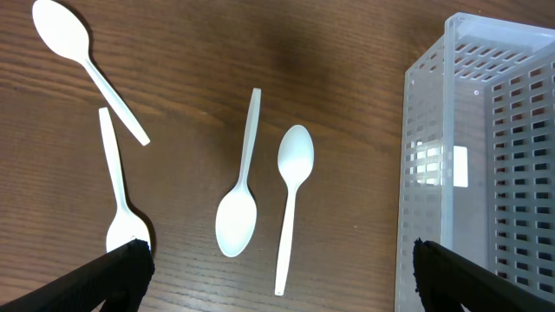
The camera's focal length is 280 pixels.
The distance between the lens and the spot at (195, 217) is 27 centimeters.
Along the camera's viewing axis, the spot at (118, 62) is 29 centimeters out.
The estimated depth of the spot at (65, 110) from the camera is 27 centimeters.
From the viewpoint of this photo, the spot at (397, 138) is 31 centimeters away.
